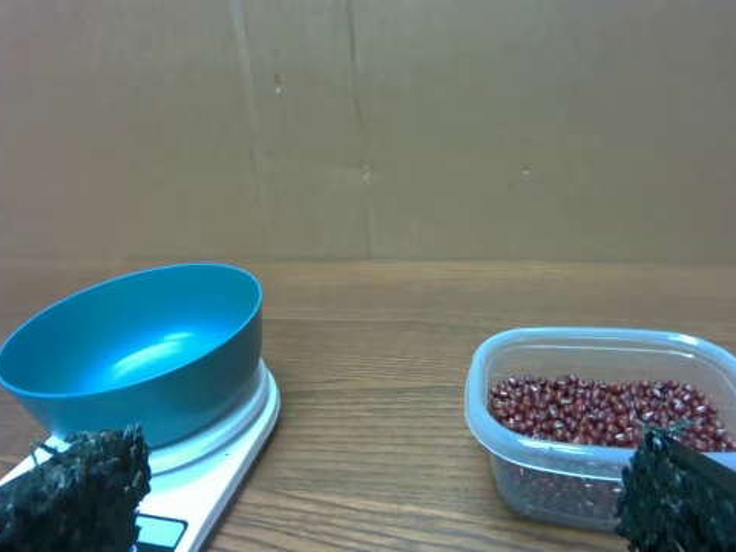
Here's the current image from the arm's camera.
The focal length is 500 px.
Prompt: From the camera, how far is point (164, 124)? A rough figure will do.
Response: 65 cm

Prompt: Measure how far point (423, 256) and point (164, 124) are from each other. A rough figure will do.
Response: 37 cm

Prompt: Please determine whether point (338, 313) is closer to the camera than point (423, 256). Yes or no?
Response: yes

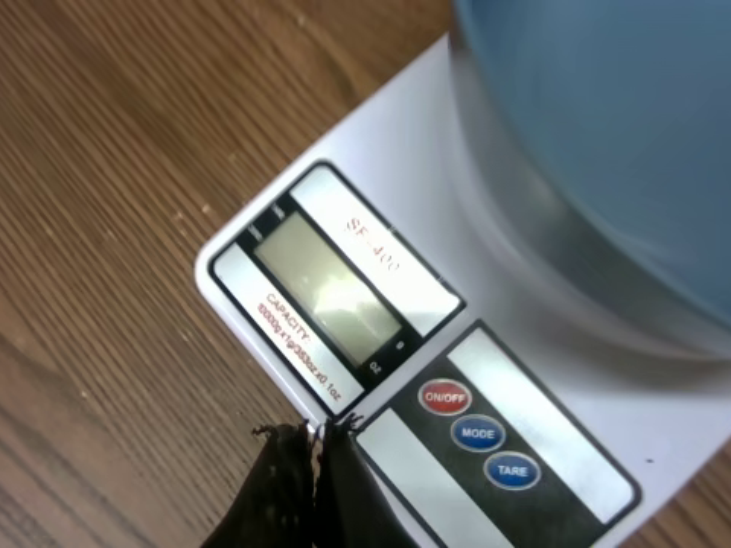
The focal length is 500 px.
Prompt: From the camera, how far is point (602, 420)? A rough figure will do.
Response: 15 cm

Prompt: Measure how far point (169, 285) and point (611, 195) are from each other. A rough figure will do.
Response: 15 cm

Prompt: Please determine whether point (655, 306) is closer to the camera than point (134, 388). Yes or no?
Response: yes

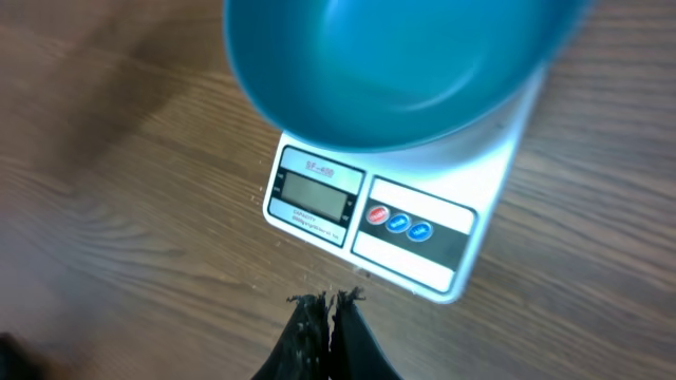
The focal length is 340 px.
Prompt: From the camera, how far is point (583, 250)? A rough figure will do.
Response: 19 cm

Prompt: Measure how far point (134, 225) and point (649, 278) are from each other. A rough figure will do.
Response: 40 cm

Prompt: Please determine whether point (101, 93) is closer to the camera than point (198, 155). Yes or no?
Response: no

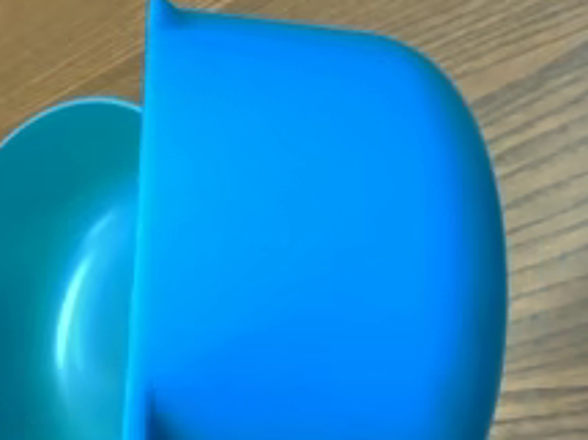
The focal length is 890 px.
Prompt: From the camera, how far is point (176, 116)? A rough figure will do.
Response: 10 cm

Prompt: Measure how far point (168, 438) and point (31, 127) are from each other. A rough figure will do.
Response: 28 cm

